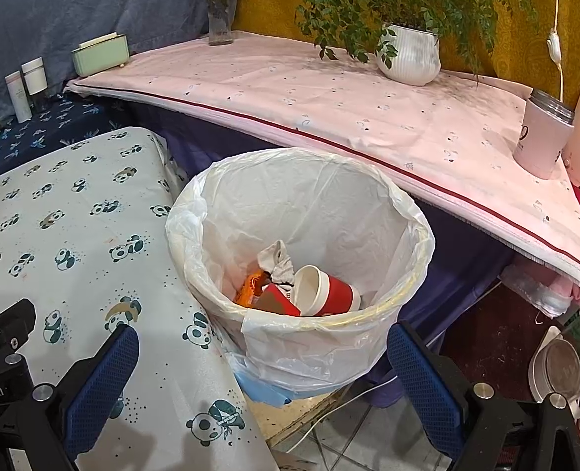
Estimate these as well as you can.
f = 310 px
measured distance the panda-print table located at (38, 225) to the white-lined trash bin located at (366, 345) - 394 millimeters
depth of the potted plant located at (408, 55) - 559 millimeters
measured distance the pink-covered shelf located at (337, 105) to the floor located at (351, 443) - 859 millimeters
